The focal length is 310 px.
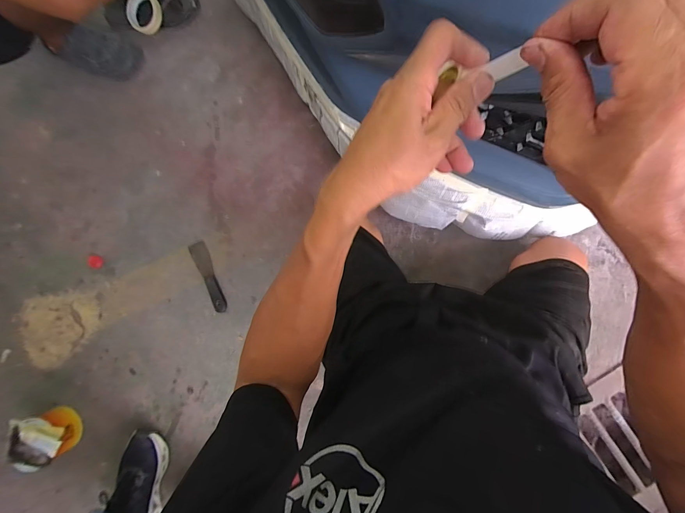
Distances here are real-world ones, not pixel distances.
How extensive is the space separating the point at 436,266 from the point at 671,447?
558 millimetres

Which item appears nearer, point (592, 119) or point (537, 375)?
point (592, 119)

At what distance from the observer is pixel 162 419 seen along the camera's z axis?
2.973 ft

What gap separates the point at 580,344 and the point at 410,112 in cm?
54.6

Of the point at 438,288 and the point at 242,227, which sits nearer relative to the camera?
the point at 438,288

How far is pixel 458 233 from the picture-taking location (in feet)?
2.52

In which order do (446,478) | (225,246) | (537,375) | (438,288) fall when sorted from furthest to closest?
(225,246)
(438,288)
(537,375)
(446,478)

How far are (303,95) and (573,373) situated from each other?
79.1 centimetres

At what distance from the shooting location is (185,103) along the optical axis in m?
0.88

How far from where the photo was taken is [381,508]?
20.3 centimetres

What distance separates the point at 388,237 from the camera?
808 millimetres

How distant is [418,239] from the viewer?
2.604 feet

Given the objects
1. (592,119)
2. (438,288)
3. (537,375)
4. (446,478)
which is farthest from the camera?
(438,288)

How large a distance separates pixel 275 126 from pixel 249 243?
0.33 m

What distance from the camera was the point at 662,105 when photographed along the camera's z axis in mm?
135

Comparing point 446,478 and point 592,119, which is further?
point 446,478

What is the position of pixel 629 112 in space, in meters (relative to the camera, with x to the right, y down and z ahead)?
(0.135, -0.068, 0.146)

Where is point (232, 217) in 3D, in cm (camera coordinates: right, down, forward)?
(-30.3, -10.8, 85.3)

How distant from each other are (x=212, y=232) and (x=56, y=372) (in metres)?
0.81

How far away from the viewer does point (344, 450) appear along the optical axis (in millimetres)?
239

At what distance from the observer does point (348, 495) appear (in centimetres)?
22.4

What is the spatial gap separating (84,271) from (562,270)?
4.114ft

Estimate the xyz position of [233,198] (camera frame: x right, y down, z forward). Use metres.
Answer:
(-0.299, -0.161, 0.853)
